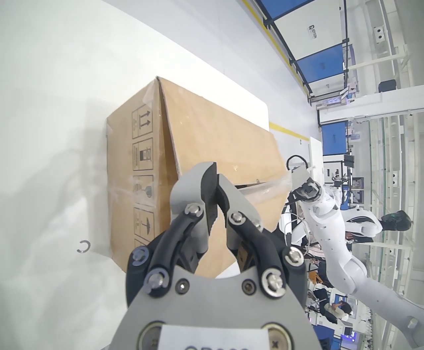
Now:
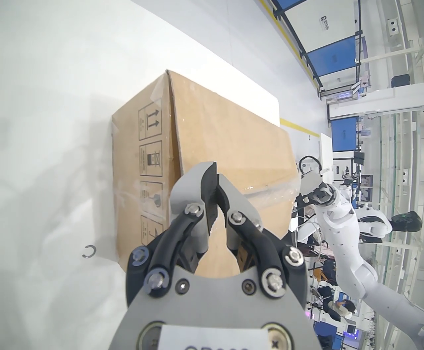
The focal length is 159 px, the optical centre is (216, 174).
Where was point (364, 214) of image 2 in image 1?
[355, 215]
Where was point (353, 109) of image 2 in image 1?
[342, 114]
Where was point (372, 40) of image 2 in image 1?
[359, 47]
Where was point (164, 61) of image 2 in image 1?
[156, 68]
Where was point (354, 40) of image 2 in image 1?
[341, 47]
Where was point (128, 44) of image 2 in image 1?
[122, 53]
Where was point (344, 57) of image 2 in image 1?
[333, 64]
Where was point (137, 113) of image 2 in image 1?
[131, 114]
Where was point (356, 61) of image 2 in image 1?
[344, 68]
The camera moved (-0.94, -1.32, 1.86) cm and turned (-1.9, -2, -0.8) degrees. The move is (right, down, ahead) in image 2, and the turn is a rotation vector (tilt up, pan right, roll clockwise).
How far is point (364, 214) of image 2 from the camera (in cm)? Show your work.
In image 1: (355, 215)
Lens distortion: too large to triangulate
Depth by eye ≈ 151.2 cm
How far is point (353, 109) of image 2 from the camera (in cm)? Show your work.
In image 1: (342, 114)
Lens distortion: too large to triangulate
Depth by eye ≈ 479.4 cm
